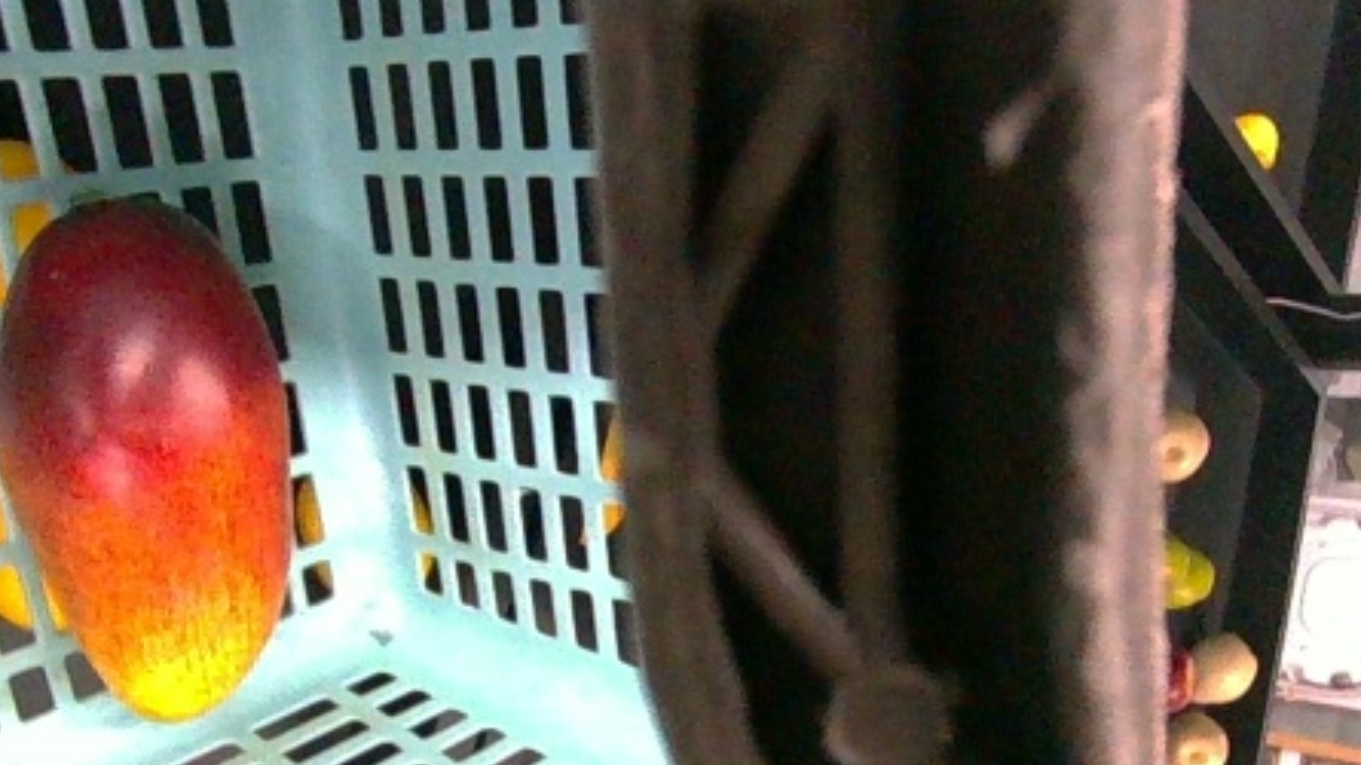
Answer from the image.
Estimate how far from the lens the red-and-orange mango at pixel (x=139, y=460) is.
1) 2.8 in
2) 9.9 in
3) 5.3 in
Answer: 2)
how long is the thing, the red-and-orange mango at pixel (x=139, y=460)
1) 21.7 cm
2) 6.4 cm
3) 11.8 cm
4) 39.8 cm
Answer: 3)
